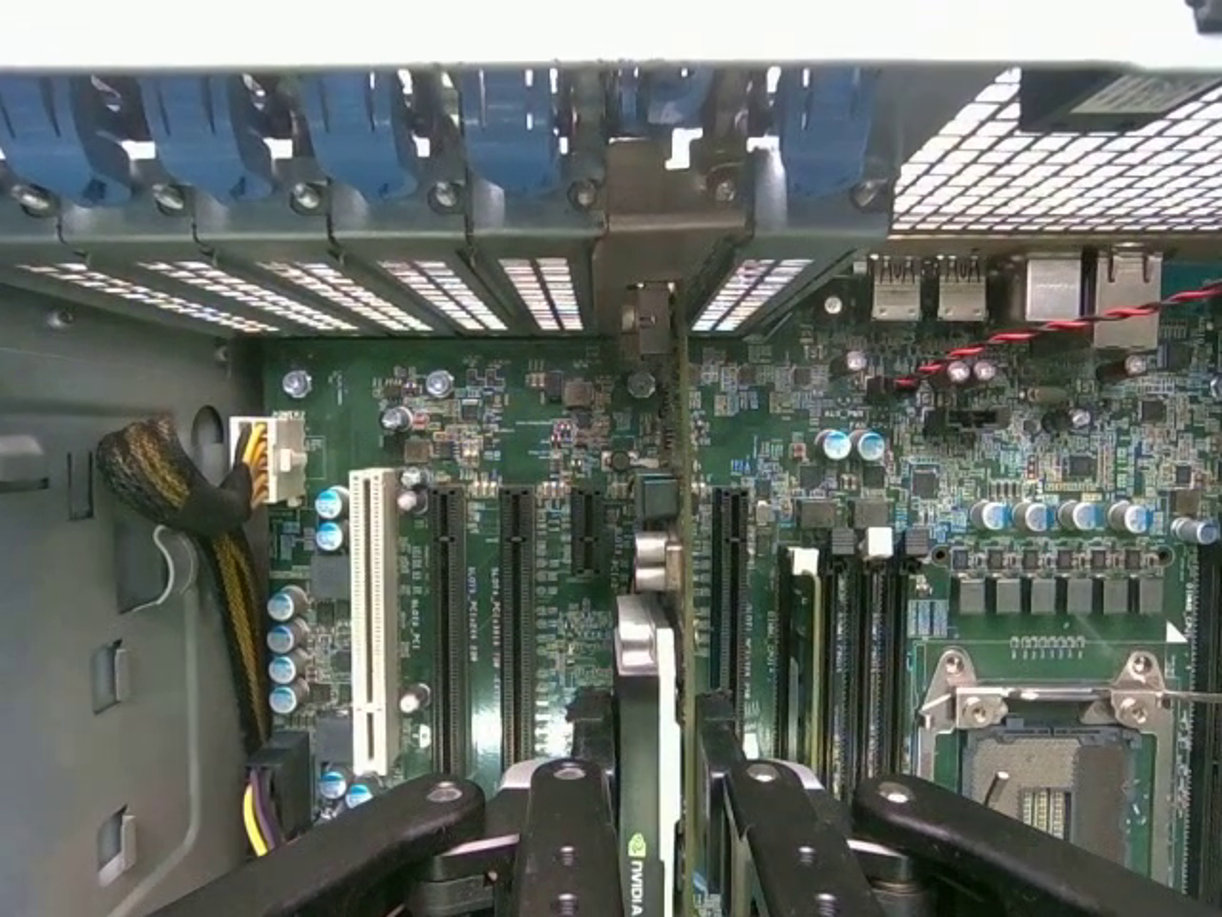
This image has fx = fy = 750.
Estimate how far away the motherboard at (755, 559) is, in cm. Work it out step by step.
Physical size ~ 27.5 cm
Edge pixels: (270, 520), (1197, 595)
Apparent size = sqrt((1197 - 270)**2 + (595 - 520)**2) = 930 px
Depth = focal length * physical size / apparent size = 750 * 27.5 / 930 = 22.2 cm
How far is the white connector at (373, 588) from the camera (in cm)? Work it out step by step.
Physical size ~ 8.5 cm
Edge pixels: (372, 468), (376, 772)
Apparent size = sqrt((376 - 372)**2 + (772 - 468)**2) = 304 px
Depth = focal length * physical size / apparent size = 750 * 8.5 / 304 = 21.0 cm
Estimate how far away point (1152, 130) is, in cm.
12.1
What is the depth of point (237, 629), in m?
0.21
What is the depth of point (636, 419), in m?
0.22
